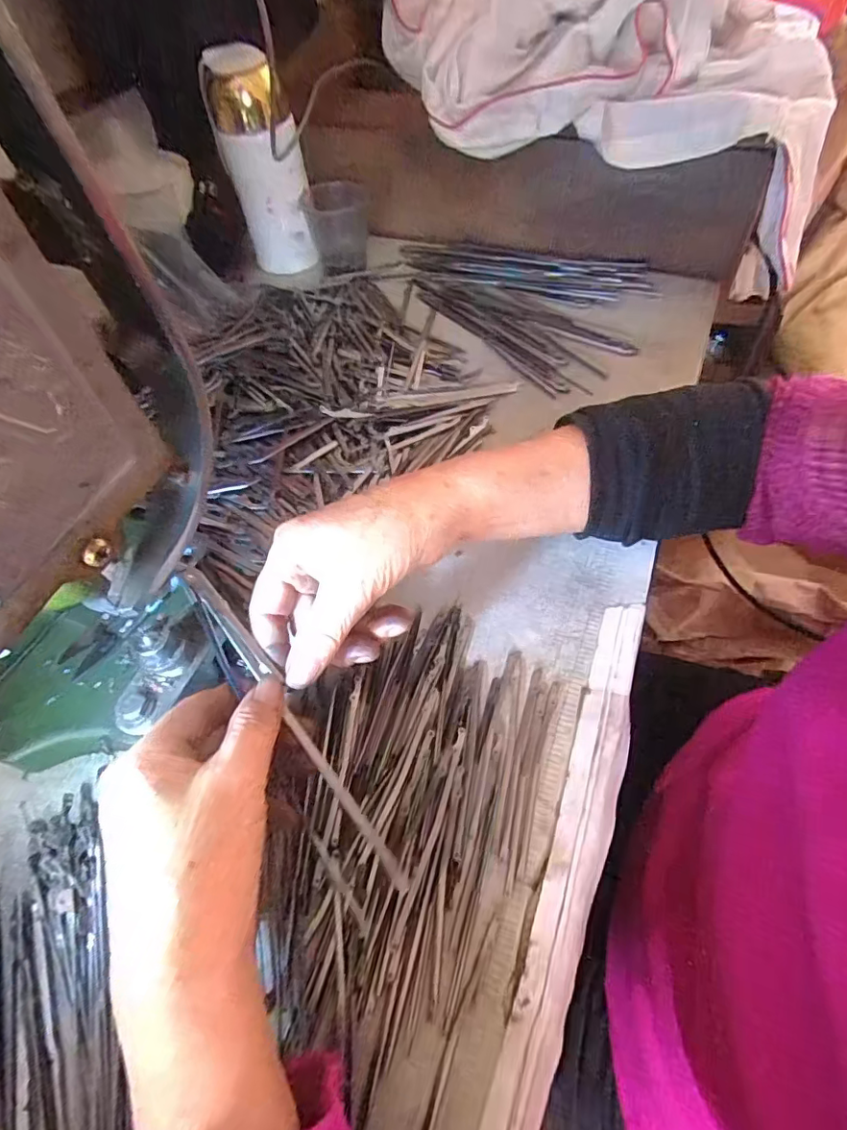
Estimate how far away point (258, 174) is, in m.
0.440
